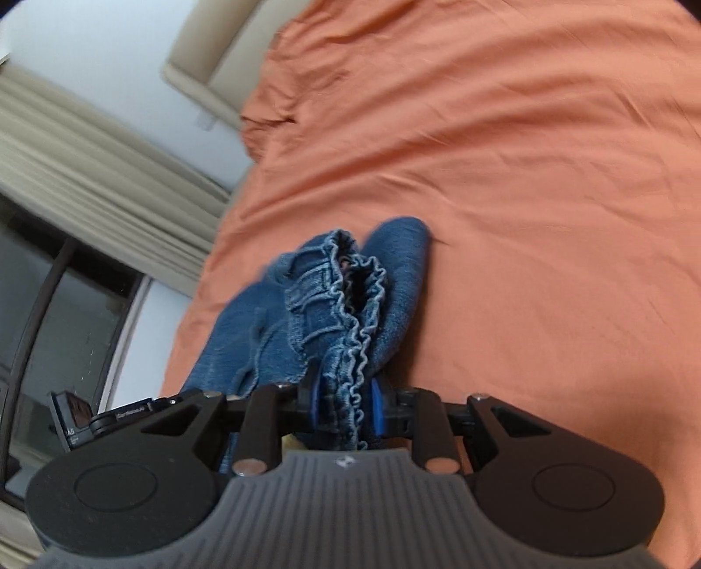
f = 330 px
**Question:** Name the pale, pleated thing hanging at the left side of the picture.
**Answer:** a curtain

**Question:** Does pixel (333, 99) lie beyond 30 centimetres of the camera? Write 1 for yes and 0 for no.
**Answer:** 1

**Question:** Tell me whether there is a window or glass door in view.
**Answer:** Yes, dark framed glass is visible at the left edge.

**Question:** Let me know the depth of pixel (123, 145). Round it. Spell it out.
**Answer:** One hundred twenty-one centimetres.

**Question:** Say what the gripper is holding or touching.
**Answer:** a blue denim garment

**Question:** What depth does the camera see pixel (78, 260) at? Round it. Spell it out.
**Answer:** One hundred twenty centimetres.

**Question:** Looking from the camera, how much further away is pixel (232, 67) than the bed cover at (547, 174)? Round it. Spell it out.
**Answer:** Eighty centimetres.

